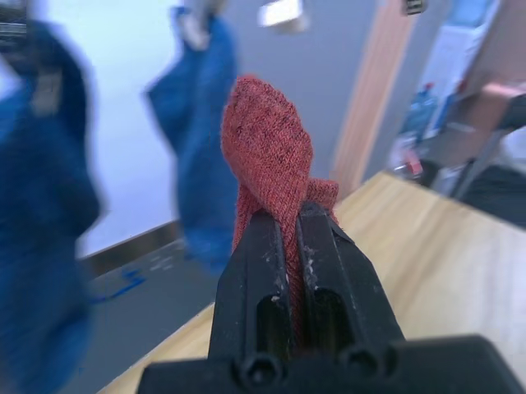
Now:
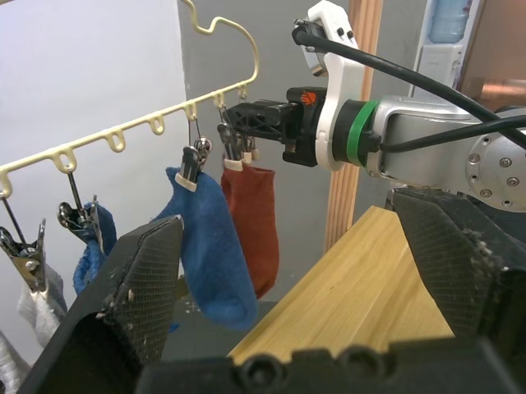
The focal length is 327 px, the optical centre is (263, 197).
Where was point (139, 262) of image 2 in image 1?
on the gripper
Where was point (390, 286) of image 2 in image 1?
[402, 261]
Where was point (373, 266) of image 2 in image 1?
[382, 236]
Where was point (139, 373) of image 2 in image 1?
on the gripper
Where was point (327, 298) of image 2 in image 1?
hidden
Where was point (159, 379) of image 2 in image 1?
on the gripper
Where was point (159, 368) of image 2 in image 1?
on the gripper
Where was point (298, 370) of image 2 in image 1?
on the gripper
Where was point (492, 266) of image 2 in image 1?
on the gripper
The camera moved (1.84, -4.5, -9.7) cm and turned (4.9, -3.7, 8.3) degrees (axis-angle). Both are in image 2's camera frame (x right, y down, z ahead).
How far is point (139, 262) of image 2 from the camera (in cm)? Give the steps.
In image 1: it moves with the camera, so can't triangulate
Estimated depth: about 7.3 cm
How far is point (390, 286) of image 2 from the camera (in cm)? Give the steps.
In image 1: (402, 261)
Lens distortion: small
Without the rotation = (402, 261) rotated by (-4.9, 3.7, -8.3) degrees = (441, 269)
Shift in x = 441 - 390 = 51 px
Pixels from centre = 441 - 263 = 178 px
Depth = (focal length * move right - pixels from centre * move ahead) / shift = (327 * 1.84 - 178 * (-9.7)) / 51 = (601.68 - (-1726.6)) / 51 = 2328.28 / 51 = 45.7 cm
